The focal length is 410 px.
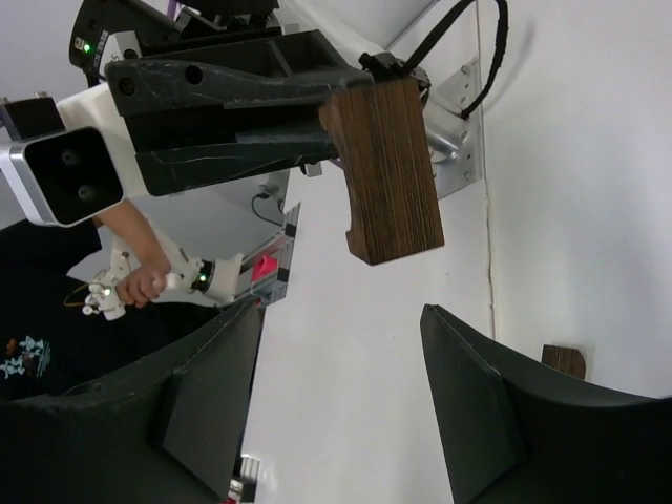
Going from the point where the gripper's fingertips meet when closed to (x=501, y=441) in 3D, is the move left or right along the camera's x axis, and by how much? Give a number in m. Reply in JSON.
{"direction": "right", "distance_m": 0.033}

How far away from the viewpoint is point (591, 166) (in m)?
0.39

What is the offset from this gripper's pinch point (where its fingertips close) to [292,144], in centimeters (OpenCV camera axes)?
(-1.9, -6.9, 2.4)

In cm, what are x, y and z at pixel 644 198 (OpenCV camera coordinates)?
(24.7, -4.8, 33.6)

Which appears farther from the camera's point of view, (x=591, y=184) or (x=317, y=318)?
(x=317, y=318)

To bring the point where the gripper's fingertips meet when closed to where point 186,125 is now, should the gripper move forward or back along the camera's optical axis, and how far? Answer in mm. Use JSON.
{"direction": "forward", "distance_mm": 56}

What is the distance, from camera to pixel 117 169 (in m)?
0.22

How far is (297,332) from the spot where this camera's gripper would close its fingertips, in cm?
64.4

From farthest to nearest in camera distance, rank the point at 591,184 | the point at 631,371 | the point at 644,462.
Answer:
the point at 591,184, the point at 631,371, the point at 644,462

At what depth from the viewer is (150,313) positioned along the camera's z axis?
1.00 metres

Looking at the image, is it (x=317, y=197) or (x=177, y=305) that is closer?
(x=317, y=197)

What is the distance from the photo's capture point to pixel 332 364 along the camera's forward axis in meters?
0.64

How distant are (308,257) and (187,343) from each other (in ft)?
2.41

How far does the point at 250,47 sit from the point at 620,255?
32.4cm

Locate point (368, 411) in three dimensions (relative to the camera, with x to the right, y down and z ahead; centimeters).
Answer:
(3.2, 20.0, 53.7)

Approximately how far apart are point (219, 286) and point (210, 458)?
1028 millimetres

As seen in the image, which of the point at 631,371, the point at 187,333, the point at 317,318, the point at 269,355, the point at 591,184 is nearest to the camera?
the point at 631,371

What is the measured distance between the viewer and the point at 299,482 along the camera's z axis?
61.7cm

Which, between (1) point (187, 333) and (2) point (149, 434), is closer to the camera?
(2) point (149, 434)

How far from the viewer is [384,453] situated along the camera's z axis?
1.598 ft

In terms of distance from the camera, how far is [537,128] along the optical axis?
1.482 ft

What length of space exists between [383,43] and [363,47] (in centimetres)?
44.8

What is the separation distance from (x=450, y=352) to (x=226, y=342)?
62 mm

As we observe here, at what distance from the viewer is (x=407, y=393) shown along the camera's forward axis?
0.49 m

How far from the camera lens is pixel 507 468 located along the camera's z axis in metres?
0.07

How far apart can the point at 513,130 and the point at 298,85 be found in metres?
0.40

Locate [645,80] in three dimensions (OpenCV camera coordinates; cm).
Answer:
(27.1, -15.9, 36.7)
